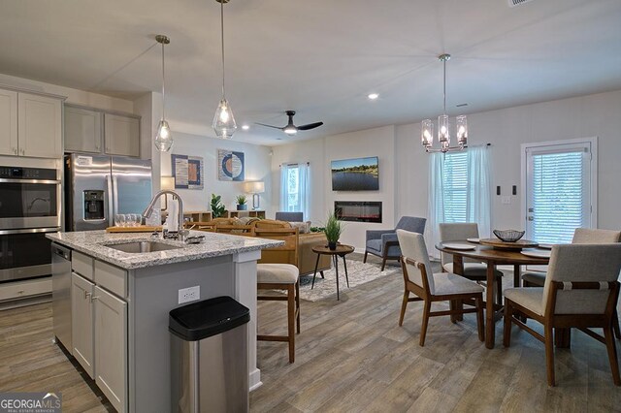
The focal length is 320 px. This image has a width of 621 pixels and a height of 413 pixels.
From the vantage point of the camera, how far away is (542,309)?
224 centimetres

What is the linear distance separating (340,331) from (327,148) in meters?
5.33

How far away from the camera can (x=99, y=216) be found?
4.05 meters

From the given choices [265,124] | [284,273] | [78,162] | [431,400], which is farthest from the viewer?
[265,124]

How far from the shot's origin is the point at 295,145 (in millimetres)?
8414

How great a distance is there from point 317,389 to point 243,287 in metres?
0.83

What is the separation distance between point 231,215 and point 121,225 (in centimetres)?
491

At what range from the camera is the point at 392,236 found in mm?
5504

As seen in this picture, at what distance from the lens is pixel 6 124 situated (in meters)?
3.51

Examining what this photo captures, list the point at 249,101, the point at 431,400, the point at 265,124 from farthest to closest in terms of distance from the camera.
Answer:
the point at 265,124, the point at 249,101, the point at 431,400

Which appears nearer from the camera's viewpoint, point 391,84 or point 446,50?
point 446,50

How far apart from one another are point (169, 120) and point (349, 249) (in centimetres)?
432

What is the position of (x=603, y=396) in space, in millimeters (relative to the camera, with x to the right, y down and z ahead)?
(1819, 1180, 2008)

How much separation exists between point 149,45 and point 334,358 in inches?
130

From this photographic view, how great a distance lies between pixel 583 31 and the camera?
2.85 meters

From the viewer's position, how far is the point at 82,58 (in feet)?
11.2

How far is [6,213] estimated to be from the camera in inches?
138

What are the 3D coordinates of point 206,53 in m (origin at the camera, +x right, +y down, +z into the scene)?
(-1.07, -1.57, 3.31)

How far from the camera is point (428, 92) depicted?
448cm

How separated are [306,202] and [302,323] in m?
5.16

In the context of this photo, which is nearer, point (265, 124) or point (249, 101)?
point (249, 101)

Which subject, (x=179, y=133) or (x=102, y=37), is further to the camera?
(x=179, y=133)

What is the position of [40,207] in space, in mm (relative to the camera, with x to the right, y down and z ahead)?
(-3101, 17, 3705)
